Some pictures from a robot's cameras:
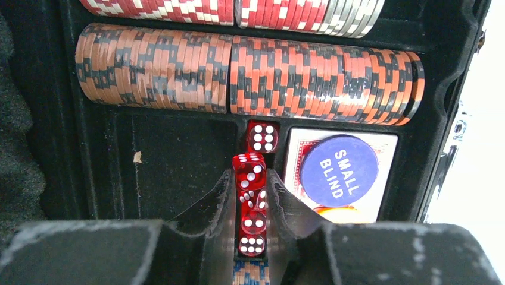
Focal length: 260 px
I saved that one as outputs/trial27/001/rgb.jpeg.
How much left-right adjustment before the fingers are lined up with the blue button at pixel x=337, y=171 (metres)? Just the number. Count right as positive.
+0.052
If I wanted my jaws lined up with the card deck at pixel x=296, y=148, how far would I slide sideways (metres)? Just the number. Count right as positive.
+0.027
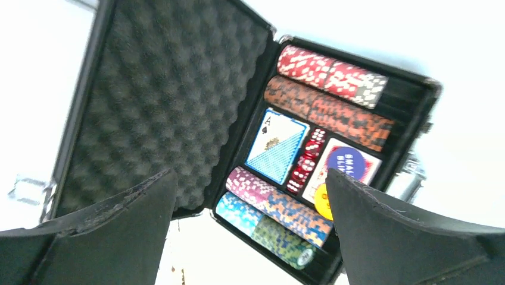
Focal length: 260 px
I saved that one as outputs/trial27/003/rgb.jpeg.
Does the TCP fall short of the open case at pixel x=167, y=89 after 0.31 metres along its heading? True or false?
false
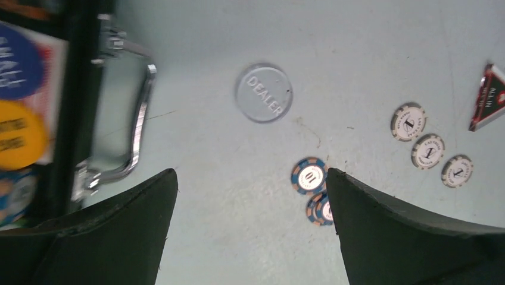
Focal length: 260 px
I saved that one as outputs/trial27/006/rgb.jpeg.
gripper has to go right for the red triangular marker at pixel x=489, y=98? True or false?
true
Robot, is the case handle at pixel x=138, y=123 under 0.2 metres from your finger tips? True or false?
true
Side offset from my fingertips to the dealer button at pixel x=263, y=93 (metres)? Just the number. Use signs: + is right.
+0.011
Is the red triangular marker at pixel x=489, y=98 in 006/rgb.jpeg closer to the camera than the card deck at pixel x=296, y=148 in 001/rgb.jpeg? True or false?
false
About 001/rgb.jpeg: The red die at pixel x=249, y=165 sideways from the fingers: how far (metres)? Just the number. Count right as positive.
-0.001
